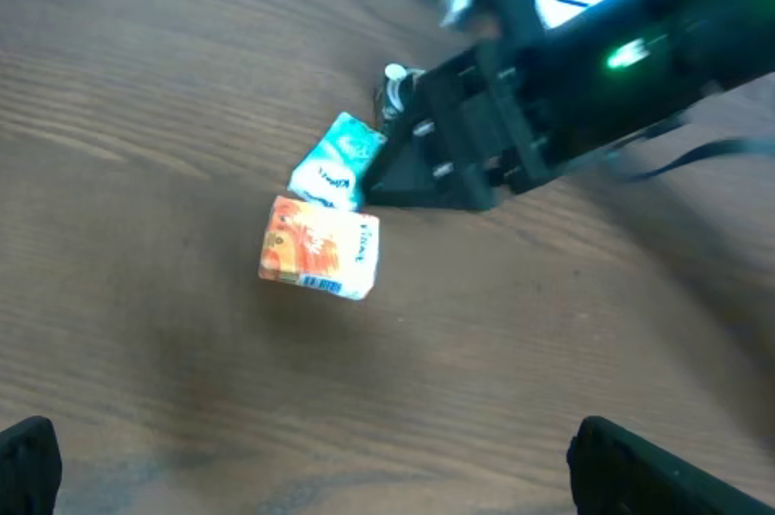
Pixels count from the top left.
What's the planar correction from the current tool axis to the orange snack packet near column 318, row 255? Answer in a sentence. Move the gripper 0.5 cm right and 7.4 cm down.
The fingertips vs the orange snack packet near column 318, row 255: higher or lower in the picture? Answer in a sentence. The fingertips are lower in the picture.
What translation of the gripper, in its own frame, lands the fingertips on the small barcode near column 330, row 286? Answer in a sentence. The hand-frame displacement from the fingertips to the small barcode near column 330, row 286 is 1.3 cm right, 9.3 cm down and 23.1 cm forward.
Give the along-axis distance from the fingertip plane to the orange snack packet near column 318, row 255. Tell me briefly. Estimated 23.8 cm.
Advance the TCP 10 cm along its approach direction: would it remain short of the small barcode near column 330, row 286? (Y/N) Y.
